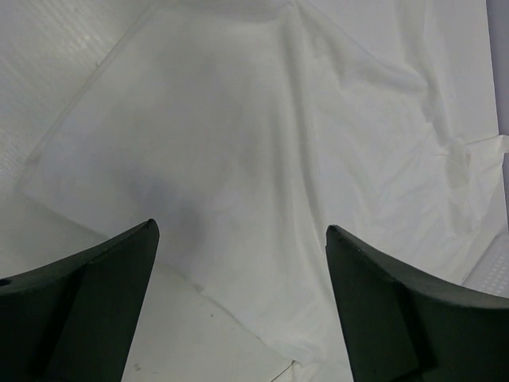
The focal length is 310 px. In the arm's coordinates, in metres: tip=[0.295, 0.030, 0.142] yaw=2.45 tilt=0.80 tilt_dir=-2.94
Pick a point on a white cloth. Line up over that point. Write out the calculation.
White cloth: at (239, 123)
Spot straight below the gripper: (161, 175)
Gap right in the picture ≈ 0.072 m
Gap up in the picture ≈ 0.040 m
Picture right, in the arm's axes = (cos(yaw), sin(yaw)) = (cos(2.45), sin(2.45)) = (-0.770, 0.638)
Picture up, in the arm's axes = (-sin(yaw), cos(yaw)) = (-0.638, -0.770)
Move = gap right * picture right + gap up * picture up = 0.072 * (-0.770, 0.638) + 0.040 * (-0.638, -0.770) = (-0.081, 0.015) m
Target = tip + move = (0.295, 0.030) + (-0.081, 0.015) = (0.214, 0.045) m
Distance to move = sqrt((-0.081)^2 + 0.015^2) = 0.082 m
Lined up already (within 0.02 m)? 0.082 >= 0.02, so no
